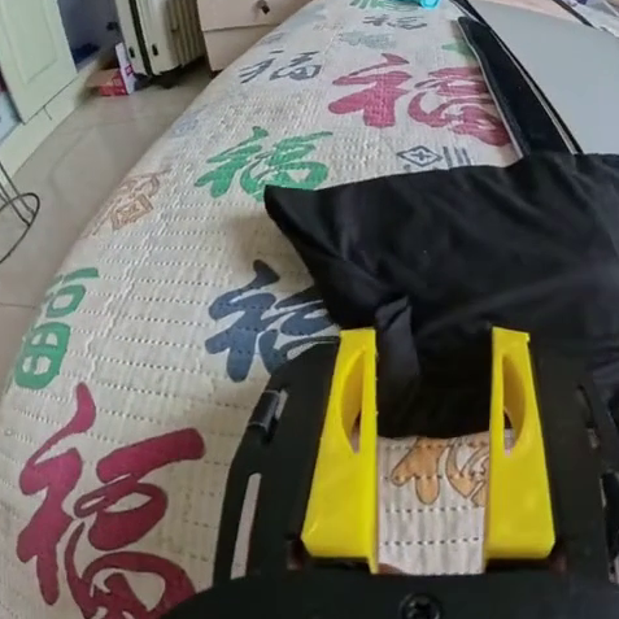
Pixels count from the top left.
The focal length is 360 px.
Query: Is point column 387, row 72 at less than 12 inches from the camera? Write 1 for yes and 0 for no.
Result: 0
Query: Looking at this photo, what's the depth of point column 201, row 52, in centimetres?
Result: 182.2 centimetres.
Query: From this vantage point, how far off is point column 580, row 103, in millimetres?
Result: 385 millimetres.
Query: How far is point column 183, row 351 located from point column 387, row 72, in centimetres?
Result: 48.9 centimetres.
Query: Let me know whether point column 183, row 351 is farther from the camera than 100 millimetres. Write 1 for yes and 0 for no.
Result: 1
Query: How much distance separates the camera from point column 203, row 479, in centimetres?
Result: 19.2 centimetres.
